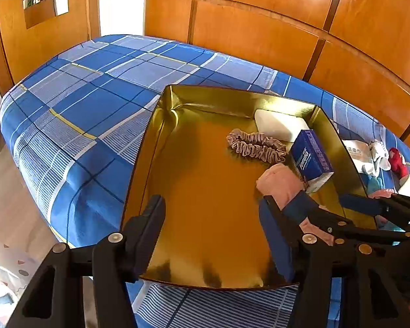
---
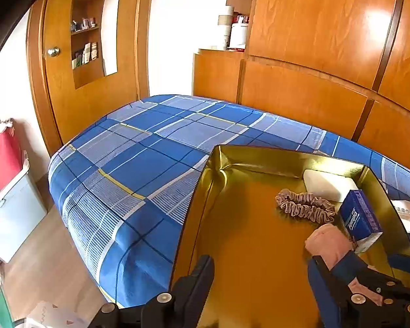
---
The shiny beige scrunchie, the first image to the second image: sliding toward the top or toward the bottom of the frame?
Toward the bottom

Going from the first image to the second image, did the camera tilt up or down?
Up

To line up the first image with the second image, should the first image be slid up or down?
Down

